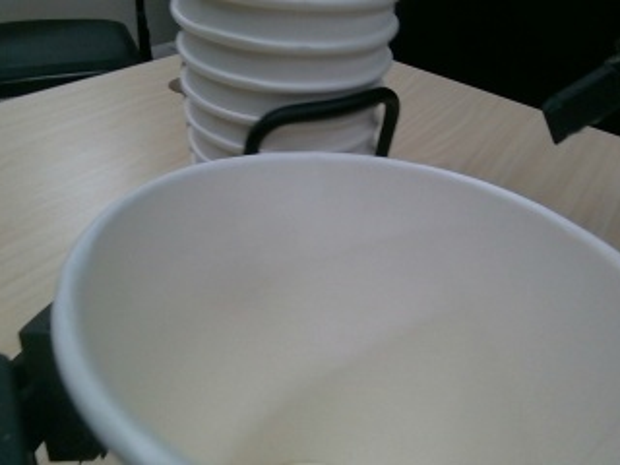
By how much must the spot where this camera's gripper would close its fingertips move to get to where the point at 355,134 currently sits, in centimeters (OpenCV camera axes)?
(1.1, -4.7, 5.7)

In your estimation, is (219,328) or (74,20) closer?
(219,328)

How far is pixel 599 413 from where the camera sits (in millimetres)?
64

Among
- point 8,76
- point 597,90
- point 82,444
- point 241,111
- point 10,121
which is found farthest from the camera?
point 8,76

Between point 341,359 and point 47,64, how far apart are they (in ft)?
3.889

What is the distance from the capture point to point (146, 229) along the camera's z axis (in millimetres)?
73

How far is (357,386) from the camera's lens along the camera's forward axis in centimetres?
10.4

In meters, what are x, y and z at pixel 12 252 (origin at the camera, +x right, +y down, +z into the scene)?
(-0.182, 0.012, 0.252)

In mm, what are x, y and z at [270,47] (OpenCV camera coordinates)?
(-13, -59, 134)

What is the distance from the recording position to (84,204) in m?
0.291

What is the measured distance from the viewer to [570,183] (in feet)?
1.202

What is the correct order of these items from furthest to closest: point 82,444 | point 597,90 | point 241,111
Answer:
point 597,90, point 241,111, point 82,444

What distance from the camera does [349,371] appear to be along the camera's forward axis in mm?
103

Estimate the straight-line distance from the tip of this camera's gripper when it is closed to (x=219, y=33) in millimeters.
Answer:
84

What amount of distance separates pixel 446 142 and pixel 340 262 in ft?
1.117

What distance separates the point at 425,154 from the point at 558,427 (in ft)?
1.096

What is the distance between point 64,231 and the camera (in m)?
0.269

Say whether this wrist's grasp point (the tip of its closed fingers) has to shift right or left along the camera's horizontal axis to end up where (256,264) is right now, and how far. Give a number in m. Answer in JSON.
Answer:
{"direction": "left", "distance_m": 0.019}

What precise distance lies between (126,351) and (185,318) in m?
0.015

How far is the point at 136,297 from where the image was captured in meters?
0.071

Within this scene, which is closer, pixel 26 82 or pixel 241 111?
pixel 241 111

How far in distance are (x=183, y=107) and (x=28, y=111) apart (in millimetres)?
139

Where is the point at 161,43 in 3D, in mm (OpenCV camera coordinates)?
(-557, -710, 1562)

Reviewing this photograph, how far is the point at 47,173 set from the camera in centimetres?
31.3

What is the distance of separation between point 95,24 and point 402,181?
1438mm

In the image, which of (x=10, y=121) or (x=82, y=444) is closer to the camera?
(x=82, y=444)

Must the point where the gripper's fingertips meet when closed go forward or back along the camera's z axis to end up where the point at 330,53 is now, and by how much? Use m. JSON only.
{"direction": "forward", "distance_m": 0.024}
